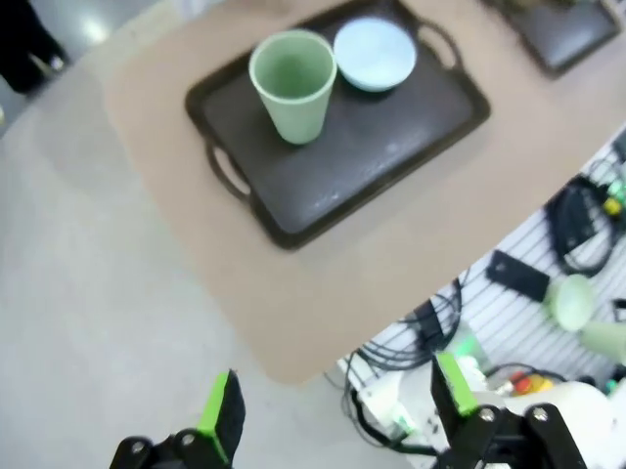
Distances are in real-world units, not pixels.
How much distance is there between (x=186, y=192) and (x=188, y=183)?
1.5 centimetres

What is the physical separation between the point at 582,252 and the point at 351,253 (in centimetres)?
56.2

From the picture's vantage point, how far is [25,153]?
4.812 ft

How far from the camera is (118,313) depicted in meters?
1.439

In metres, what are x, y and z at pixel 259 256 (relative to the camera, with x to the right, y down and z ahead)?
(-0.073, 0.023, 0.489)

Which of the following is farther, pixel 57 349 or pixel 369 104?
pixel 57 349

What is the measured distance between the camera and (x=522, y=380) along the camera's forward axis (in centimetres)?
57.9

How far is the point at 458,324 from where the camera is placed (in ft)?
1.984

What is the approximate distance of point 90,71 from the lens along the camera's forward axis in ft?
4.845

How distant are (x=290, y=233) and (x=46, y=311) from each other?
5.521 feet

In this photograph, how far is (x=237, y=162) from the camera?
0.491 metres

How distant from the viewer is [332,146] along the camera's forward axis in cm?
49.0

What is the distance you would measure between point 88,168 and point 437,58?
1609 mm

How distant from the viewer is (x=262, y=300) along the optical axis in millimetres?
488

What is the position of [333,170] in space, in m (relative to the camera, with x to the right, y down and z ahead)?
(0.028, -0.097, 0.489)

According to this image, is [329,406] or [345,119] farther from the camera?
[329,406]

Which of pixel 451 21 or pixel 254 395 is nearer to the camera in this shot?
pixel 451 21
